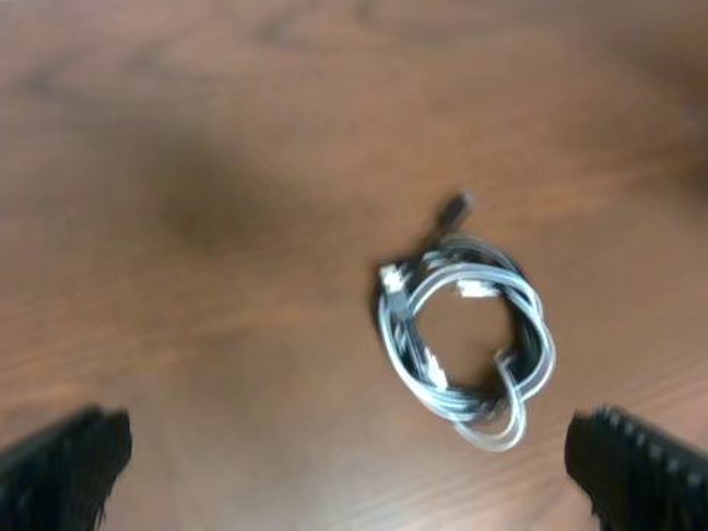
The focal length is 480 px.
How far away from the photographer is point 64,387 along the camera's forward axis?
322 millimetres

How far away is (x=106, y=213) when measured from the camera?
0.36m

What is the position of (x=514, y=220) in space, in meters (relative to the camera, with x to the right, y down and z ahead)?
(0.136, -0.038, 0.409)

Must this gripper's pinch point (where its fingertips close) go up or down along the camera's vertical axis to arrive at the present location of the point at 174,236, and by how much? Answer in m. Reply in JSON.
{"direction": "up", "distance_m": 0.056}

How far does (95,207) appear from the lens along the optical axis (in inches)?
14.27

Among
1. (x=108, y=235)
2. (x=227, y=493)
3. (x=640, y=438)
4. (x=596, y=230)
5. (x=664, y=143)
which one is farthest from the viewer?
(x=664, y=143)

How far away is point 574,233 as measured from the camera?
0.41m

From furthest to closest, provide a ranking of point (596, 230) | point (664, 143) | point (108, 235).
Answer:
point (664, 143)
point (596, 230)
point (108, 235)

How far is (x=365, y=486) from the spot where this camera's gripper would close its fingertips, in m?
0.26

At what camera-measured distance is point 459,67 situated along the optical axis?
0.45 meters

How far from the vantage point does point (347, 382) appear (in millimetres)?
349

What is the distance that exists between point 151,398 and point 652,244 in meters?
0.43

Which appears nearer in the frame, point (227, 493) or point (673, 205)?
point (227, 493)

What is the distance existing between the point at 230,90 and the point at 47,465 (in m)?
0.39

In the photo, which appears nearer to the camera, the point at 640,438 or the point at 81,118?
the point at 640,438

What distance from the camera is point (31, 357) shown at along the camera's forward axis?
32.5 cm

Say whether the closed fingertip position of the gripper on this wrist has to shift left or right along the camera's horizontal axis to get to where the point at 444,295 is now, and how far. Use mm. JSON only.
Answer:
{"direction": "right", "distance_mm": 73}

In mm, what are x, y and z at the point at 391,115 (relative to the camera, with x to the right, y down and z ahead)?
(33, -132, 424)

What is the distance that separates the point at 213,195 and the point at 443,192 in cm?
18.9

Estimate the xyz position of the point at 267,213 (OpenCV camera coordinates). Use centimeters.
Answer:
(-6.8, -4.2, 38.0)

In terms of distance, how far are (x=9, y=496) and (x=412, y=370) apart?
30.6 centimetres

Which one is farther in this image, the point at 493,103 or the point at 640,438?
the point at 493,103

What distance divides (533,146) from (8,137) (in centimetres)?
43.8

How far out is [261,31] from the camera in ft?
1.42

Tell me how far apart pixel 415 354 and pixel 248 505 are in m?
0.15

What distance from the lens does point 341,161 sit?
1.322ft

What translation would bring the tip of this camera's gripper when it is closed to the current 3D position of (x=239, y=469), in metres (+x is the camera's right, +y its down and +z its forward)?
(-0.076, 0.104, 0.227)
